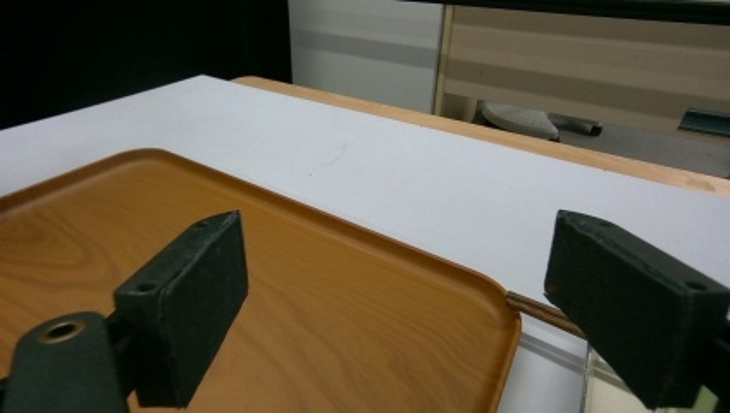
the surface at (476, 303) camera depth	22 cm
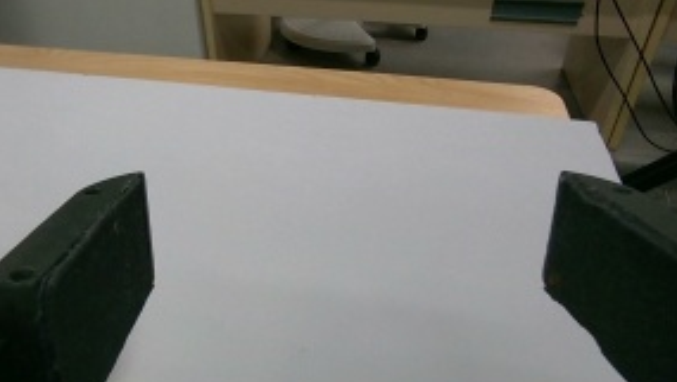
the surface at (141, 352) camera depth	21 cm
